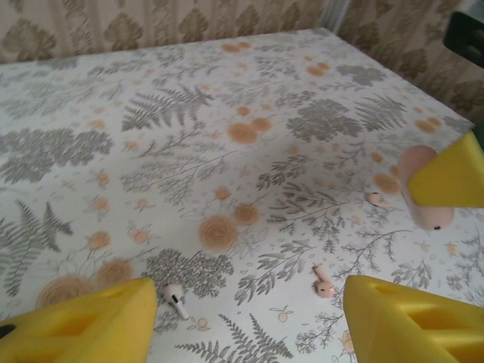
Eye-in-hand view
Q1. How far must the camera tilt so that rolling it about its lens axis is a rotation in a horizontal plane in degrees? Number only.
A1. 43

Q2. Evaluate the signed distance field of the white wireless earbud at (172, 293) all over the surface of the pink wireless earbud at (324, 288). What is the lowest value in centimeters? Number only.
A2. 12.4

